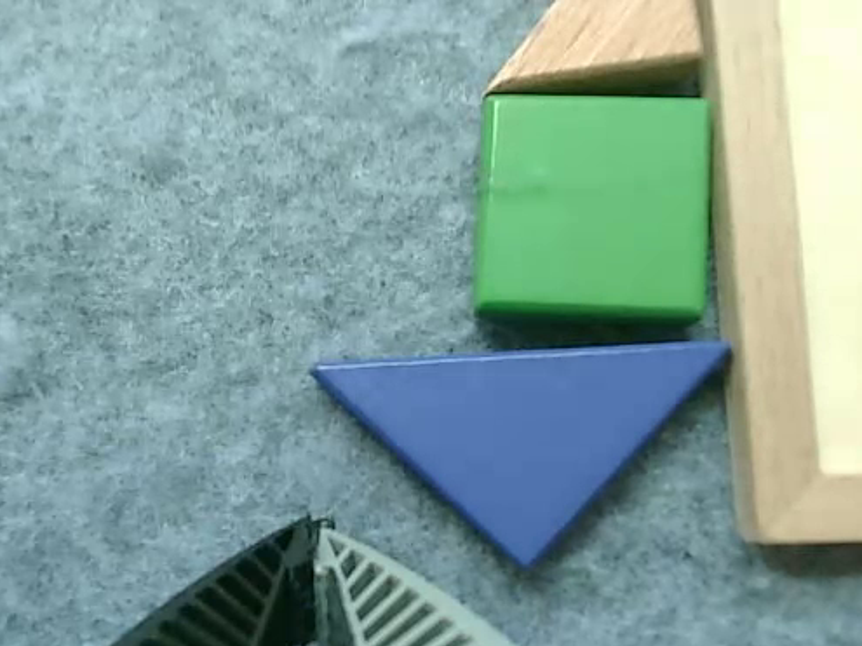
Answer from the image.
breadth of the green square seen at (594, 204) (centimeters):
3.4
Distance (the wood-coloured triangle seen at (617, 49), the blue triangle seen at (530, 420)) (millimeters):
57
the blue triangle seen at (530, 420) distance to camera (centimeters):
11.6
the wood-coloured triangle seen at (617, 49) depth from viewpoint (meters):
0.119
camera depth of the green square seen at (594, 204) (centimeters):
11.7
